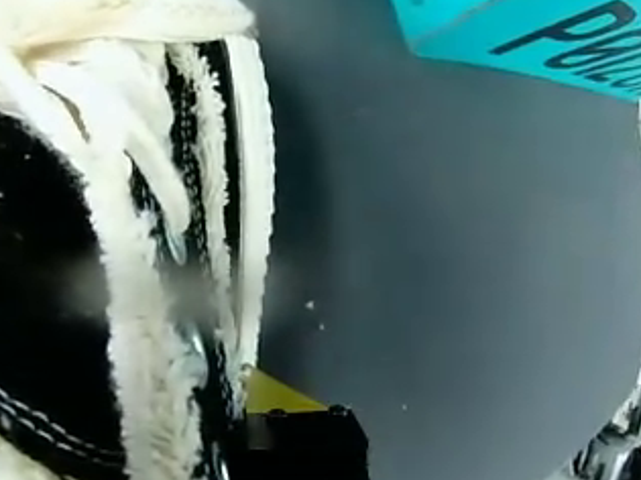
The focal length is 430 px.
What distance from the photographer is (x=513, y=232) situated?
0.288 metres

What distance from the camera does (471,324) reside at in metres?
0.270

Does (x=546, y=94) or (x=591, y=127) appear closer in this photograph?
(x=546, y=94)

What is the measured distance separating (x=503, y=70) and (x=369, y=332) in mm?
215

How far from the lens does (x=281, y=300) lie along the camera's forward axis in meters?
0.209

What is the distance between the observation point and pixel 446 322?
25.9 centimetres

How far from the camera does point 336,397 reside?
8.86 inches

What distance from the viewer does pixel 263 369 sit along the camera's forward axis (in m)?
0.205

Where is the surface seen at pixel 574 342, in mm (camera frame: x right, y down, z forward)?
(241, 96, 341)

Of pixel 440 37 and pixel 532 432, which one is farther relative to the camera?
pixel 532 432

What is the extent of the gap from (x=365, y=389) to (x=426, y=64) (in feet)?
0.650

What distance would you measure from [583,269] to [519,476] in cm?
19.3

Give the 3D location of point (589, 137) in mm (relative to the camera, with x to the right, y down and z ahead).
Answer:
(265, -91, 347)

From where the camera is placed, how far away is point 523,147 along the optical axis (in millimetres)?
295

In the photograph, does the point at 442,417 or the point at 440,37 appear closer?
the point at 440,37

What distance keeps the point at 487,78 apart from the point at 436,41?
0.233 feet

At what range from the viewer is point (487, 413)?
286 mm
